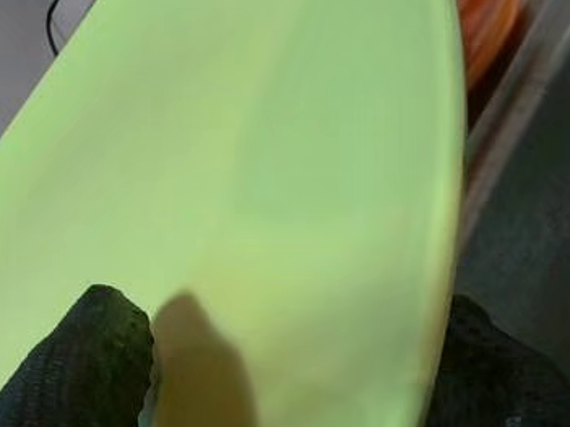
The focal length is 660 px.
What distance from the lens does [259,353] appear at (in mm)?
90

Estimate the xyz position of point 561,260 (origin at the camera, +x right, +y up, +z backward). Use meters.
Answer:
(0.101, -0.018, -0.245)

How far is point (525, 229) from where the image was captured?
0.24m

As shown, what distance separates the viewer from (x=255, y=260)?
0.10m

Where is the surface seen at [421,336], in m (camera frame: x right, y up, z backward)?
(0.014, -0.013, -0.066)

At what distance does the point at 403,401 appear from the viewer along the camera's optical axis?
0.06 meters

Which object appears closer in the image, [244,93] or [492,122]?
[244,93]

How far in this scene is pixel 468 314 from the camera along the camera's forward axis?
0.275 feet

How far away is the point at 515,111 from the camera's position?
26.3 cm

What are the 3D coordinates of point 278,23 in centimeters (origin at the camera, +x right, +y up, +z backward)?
(-0.2, 3.5, -12.5)

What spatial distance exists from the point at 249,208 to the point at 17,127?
143 millimetres

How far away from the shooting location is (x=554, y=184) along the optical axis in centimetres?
25.5

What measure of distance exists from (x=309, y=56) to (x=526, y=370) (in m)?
0.06

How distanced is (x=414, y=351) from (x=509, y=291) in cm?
17.7

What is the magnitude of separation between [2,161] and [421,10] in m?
0.18

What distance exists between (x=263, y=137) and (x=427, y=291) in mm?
55

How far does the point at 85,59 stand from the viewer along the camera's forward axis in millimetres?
205

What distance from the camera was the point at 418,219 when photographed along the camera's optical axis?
0.07 metres

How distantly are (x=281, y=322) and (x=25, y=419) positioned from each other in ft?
0.12
